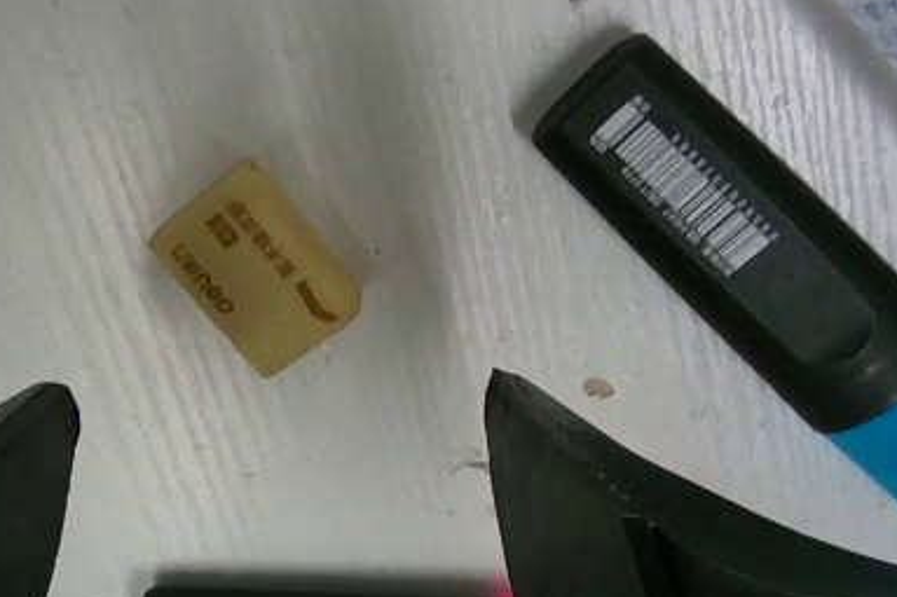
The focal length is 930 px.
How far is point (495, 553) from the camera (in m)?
0.186
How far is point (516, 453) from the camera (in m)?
0.128
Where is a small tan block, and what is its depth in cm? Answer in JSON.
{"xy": [242, 249], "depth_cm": 15.4}
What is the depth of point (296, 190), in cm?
16.2
